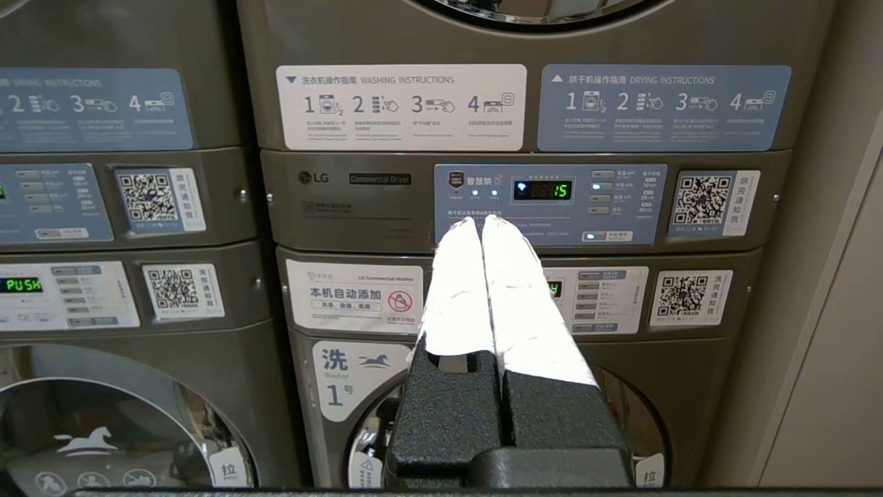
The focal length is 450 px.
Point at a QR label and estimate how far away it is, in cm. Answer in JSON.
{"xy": [182, 284], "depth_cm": 63.2}
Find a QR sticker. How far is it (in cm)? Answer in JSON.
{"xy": [703, 190], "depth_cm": 55.4}
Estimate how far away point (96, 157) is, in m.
0.555
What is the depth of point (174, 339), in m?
0.662
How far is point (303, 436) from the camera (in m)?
0.810
